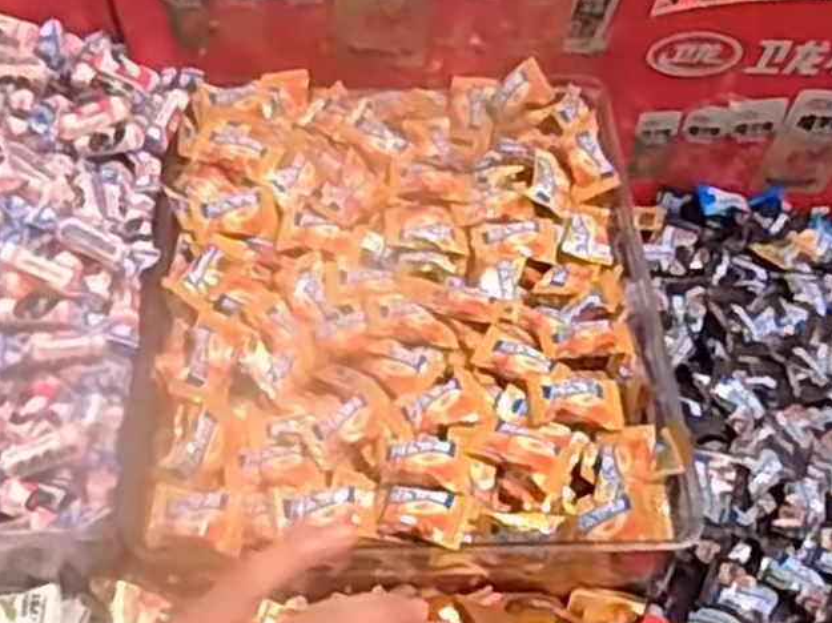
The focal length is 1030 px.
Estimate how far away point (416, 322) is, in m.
0.499
